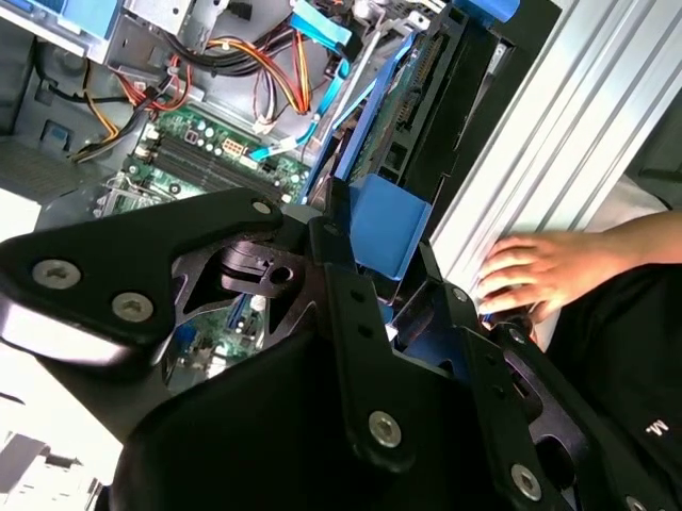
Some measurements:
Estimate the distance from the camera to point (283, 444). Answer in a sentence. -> Seen from the camera, point (283, 444) lies at a depth of 64 millimeters.
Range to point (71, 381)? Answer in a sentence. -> The picture puts point (71, 381) at a depth of 62 millimeters.
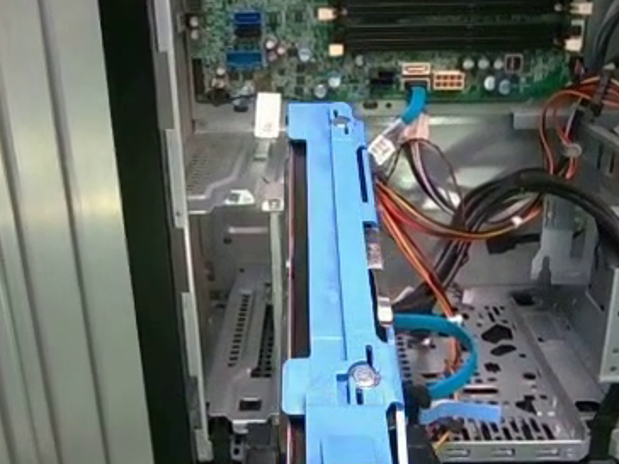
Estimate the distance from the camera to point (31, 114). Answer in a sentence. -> Seen from the camera, point (31, 114) lies at a depth of 450 millimeters.
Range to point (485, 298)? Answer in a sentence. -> The picture puts point (485, 298) at a depth of 489 millimeters.
